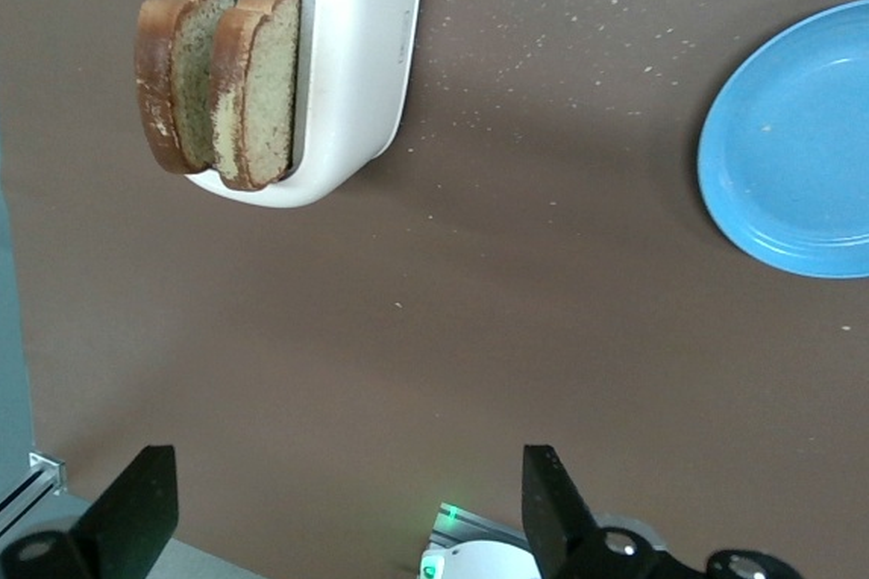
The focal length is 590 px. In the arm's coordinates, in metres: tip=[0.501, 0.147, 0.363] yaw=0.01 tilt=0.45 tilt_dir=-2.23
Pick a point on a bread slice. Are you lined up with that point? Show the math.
Bread slice: pixel (176, 20)
Going straight down, the gripper lands at: (503, 125)
Gap right in the image ≈ -0.140 m
Gap up in the image ≈ 0.101 m
Image right, in the arm's axes = (cos(yaw), sin(yaw)) = (cos(0.01), sin(0.01)) = (1.000, 0.010)
Image up, in the arm's axes = (-sin(yaw), cos(yaw)) = (-0.010, 1.000)
Move = gap right · image right + gap up · image up = -0.140 · (1.000, 0.010) + 0.101 · (-0.010, 1.000) = (-0.141, 0.100) m
Target = tip + move = (0.501, 0.147) + (-0.141, 0.100) = (0.360, 0.247) m
Length of the move = √((-0.141)² + 0.100²) = 0.173 m
Lined up (within 0.02 m)? 0.173 ≥ 0.02, so no
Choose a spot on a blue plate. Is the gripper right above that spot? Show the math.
Blue plate: pixel (783, 159)
Going straight down, the gripper lands at: (503, 125)
Gap right in the image ≈ 0.208 m
Gap up in the image ≈ -0.013 m
Image right, in the arm's axes = (cos(yaw), sin(yaw)) = (cos(0.01), sin(0.01)) = (1.000, 0.010)
Image up, in the arm's axes = (-sin(yaw), cos(yaw)) = (-0.010, 1.000)
Move = gap right · image right + gap up · image up = 0.208 · (1.000, 0.010) + (-0.013) · (-0.010, 1.000) = (0.208, -0.011) m
Target = tip + move = (0.501, 0.147) + (0.208, -0.011) = (0.709, 0.136) m
Length of the move = √(0.208² + (-0.011)²) = 0.208 m
Lined up (within 0.02 m)? 0.208 ≥ 0.02, so no
